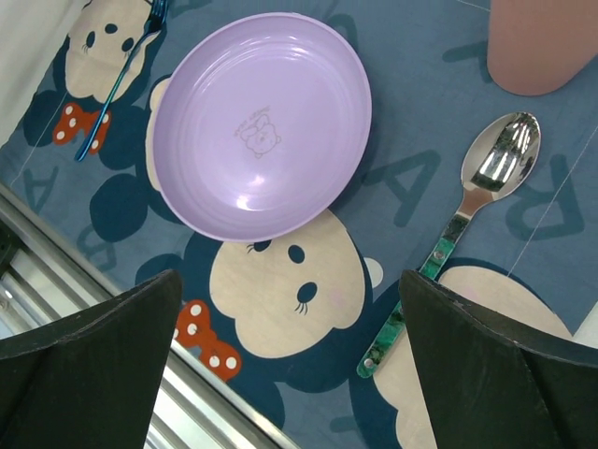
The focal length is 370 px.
the surface at (197, 74) vs the surface at (404, 135) depth delta - 0.055 m
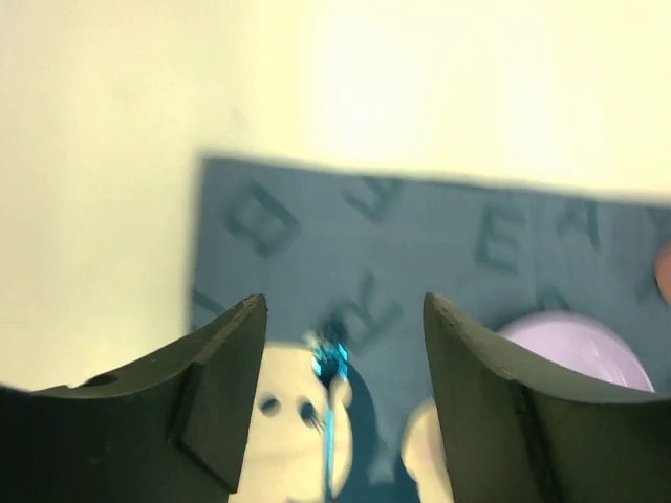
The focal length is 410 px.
the surface at (563, 115) vs the surface at (323, 232) depth delta - 0.062 m
